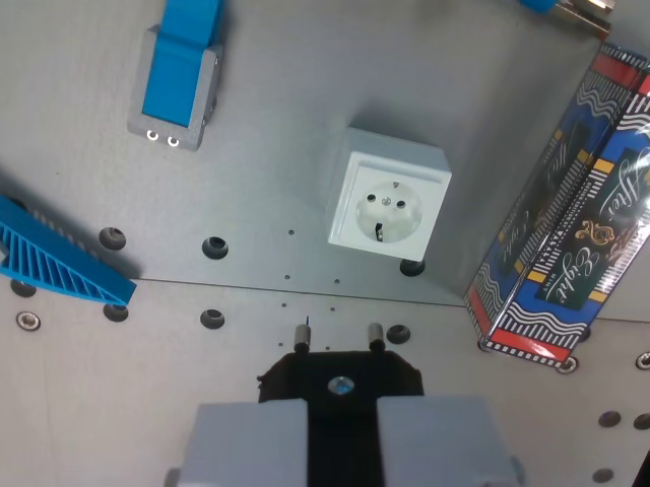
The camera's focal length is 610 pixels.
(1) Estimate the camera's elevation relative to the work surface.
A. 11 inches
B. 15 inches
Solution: B
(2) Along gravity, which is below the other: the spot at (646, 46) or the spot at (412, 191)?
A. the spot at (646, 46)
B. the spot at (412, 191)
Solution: A
